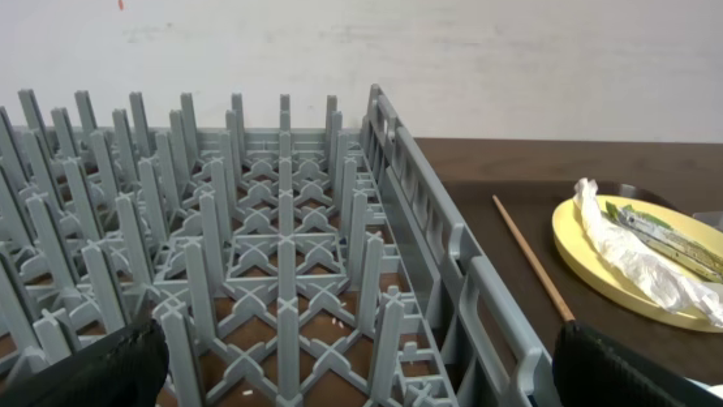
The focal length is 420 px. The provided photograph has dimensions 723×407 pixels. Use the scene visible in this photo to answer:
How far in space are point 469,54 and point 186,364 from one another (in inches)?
20.70

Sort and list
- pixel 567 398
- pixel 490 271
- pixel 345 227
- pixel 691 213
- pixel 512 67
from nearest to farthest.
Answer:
1. pixel 567 398
2. pixel 490 271
3. pixel 345 227
4. pixel 691 213
5. pixel 512 67

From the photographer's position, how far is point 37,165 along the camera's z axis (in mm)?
359

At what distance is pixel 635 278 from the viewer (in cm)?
35.8

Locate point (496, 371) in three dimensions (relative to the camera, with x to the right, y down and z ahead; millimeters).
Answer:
(68, 84, 213)

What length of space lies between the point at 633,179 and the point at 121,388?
642 mm

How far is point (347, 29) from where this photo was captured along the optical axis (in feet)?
1.788

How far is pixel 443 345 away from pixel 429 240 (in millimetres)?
72

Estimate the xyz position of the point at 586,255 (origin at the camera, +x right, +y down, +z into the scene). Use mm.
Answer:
(215, 49, 406)

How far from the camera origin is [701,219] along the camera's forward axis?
47.5cm

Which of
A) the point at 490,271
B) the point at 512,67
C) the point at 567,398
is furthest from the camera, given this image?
the point at 512,67

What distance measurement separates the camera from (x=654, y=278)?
1.141ft

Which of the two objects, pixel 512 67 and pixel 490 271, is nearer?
pixel 490 271

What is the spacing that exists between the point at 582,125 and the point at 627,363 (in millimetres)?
679

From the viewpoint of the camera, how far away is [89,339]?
26.5cm

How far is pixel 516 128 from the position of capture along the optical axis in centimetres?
65.1

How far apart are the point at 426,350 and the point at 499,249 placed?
16.0 centimetres

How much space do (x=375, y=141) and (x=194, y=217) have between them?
21.3cm

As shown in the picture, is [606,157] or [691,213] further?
[606,157]

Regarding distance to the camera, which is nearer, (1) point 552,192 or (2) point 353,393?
(2) point 353,393

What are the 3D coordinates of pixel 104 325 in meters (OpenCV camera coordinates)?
(-0.173, 0.082, 0.281)

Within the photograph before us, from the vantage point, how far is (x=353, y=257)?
1.077ft

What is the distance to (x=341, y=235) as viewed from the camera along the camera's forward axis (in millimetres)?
384
